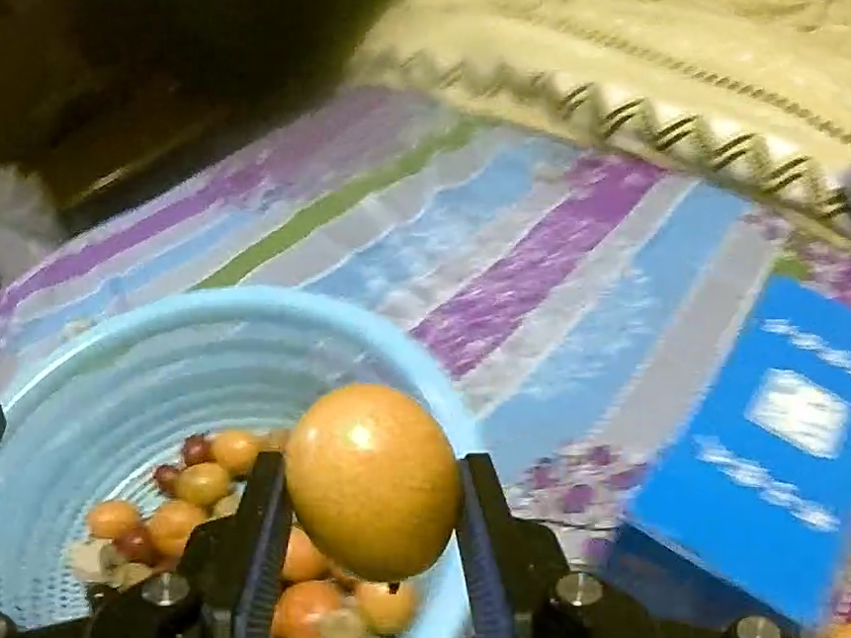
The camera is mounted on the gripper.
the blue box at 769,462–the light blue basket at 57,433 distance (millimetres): 446
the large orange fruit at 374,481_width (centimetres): 4
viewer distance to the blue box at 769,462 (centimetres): 18
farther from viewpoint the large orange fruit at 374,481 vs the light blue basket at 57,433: light blue basket
